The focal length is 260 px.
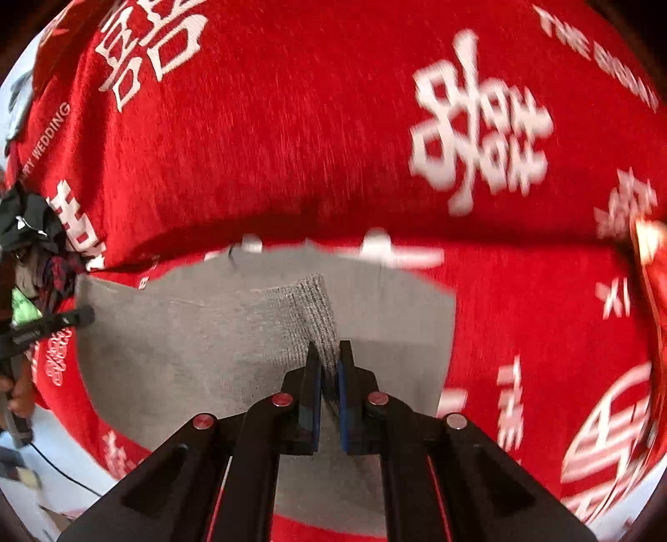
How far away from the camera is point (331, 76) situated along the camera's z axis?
19.2cm

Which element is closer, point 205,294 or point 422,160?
point 422,160

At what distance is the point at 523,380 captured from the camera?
0.23 m

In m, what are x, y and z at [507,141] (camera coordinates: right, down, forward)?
(0.204, -0.163, 0.202)

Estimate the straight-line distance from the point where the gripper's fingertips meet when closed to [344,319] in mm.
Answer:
176

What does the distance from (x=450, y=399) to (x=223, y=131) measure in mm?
395

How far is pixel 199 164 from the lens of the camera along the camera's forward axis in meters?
0.27

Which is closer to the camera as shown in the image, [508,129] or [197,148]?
[508,129]

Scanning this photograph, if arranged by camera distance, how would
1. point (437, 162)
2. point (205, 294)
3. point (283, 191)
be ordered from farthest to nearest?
point (205, 294) > point (283, 191) > point (437, 162)

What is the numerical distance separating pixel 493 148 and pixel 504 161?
0.076ft

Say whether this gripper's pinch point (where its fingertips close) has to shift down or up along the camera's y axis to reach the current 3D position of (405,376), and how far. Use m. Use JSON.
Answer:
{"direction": "down", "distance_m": 0.061}

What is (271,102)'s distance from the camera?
21.6cm

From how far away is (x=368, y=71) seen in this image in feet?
0.60

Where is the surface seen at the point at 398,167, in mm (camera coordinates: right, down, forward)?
(77, -128, 251)

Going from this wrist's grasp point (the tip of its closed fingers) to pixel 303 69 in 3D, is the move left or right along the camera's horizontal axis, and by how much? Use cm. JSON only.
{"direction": "left", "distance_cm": 2.6}

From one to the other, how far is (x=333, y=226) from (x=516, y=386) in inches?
12.46

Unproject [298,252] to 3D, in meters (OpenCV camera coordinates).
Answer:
(-0.043, -0.048, 0.368)

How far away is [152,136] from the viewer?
0.24 metres

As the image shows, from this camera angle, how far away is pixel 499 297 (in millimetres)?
291

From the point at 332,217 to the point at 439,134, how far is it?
0.17 meters

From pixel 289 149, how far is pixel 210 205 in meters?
0.15

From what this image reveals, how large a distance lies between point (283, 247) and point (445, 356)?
274mm

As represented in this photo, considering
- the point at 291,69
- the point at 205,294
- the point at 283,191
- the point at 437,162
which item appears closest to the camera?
the point at 291,69

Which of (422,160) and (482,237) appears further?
(482,237)

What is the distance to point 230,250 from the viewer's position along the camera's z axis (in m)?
0.40

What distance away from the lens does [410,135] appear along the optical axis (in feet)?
0.73

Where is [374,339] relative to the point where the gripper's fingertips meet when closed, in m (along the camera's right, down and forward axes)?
(0.051, 0.025, 0.155)
